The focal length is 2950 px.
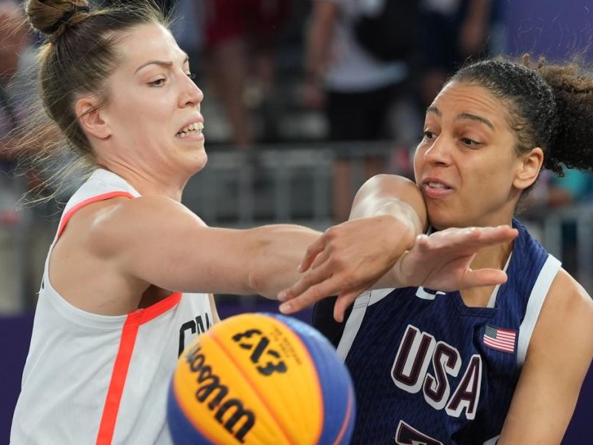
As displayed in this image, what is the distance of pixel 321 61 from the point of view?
53.7ft

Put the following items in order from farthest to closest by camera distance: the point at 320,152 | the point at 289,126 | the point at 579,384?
the point at 289,126 > the point at 320,152 > the point at 579,384

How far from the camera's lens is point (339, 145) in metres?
15.5

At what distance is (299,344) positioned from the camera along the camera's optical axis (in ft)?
19.3

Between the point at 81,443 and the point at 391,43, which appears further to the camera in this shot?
the point at 391,43

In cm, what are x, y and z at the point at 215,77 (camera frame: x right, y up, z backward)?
(-46, 84, -1700)

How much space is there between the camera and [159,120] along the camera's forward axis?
6822 mm

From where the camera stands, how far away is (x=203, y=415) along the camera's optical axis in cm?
574

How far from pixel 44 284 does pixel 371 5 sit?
31.7ft

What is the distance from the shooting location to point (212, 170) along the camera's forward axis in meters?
15.8

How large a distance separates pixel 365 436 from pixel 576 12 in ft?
41.6

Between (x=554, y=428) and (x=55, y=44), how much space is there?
1544 millimetres

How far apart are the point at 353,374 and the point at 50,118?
1.00 metres

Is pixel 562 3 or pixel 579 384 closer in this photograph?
pixel 579 384

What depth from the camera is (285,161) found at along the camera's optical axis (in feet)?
51.8

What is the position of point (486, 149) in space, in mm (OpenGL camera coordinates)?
(448, 173, -6950)

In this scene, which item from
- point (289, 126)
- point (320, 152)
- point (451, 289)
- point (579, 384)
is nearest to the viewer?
point (451, 289)

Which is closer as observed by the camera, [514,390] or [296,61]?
[514,390]

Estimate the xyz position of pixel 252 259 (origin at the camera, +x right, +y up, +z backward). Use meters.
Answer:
(-0.09, -0.07, -5.84)

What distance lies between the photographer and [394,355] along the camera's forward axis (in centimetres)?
703

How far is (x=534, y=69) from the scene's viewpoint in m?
7.47

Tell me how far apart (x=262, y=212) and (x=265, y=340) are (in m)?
9.96

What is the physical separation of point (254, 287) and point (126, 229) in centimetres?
40
